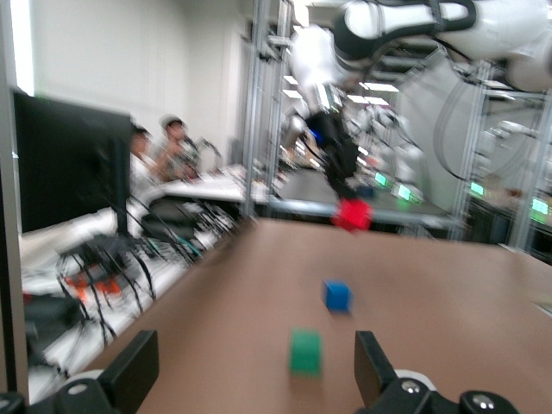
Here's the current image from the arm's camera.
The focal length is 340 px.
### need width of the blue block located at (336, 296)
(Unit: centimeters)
6.2 cm, roughly.

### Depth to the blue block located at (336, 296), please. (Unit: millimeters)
Looks like 753 mm.

